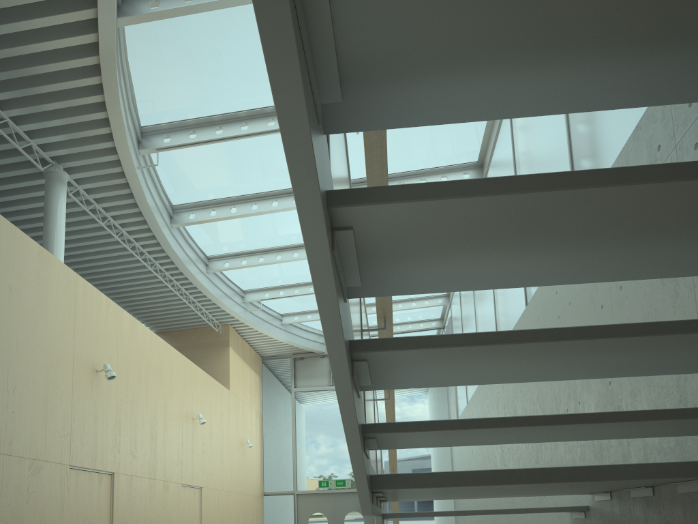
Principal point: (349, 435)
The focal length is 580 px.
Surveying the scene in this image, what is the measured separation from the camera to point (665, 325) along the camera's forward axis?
155 centimetres

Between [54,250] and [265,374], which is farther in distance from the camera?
[265,374]

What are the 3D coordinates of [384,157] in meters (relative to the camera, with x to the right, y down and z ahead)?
(0.12, -0.98, 2.04)

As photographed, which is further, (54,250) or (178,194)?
(178,194)

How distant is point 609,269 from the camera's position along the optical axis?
1.49 meters

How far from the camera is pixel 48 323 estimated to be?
5.64 meters

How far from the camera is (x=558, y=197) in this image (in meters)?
1.14

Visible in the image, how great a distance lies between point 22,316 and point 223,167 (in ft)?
11.5

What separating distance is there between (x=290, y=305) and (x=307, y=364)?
2456 millimetres

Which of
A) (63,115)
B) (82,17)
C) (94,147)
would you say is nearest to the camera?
(82,17)

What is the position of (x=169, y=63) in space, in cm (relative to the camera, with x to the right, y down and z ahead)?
(-176, -364, 566)

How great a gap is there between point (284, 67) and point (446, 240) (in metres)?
0.56

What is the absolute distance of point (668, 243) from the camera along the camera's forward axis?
1.36 metres

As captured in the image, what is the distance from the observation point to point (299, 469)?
14.6m

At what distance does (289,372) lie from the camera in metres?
14.9

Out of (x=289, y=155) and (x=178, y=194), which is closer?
(x=289, y=155)

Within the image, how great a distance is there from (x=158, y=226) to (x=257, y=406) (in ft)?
22.5

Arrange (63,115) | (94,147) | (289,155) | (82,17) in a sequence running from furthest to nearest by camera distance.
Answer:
(94,147), (63,115), (82,17), (289,155)

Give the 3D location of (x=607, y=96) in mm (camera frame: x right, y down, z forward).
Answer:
(488, -639, 1092)

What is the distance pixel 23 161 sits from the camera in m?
6.26

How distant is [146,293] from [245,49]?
5361 millimetres

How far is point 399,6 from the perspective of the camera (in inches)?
34.9

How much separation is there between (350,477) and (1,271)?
10207mm
